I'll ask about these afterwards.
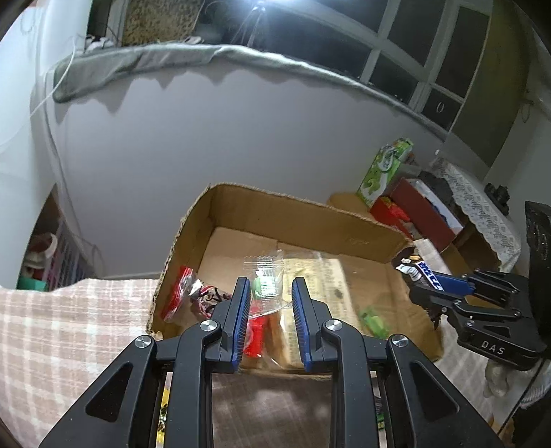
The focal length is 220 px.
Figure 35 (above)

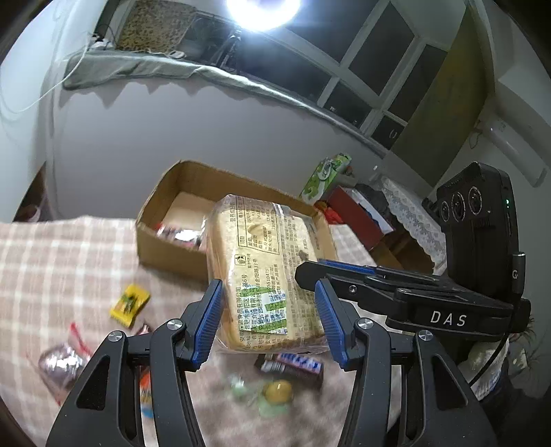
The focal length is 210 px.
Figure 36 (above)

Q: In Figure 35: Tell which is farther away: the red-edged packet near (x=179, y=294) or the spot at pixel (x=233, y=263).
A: The spot at pixel (x=233, y=263) lies farther out.
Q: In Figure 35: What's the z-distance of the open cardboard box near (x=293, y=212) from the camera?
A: 24.2 centimetres from the camera.
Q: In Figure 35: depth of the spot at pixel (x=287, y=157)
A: 64.2 centimetres, roughly.
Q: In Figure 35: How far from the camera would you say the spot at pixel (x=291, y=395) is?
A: Depth: 14.9 centimetres.
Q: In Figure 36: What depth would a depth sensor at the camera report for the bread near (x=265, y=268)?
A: 13.4 centimetres from the camera.
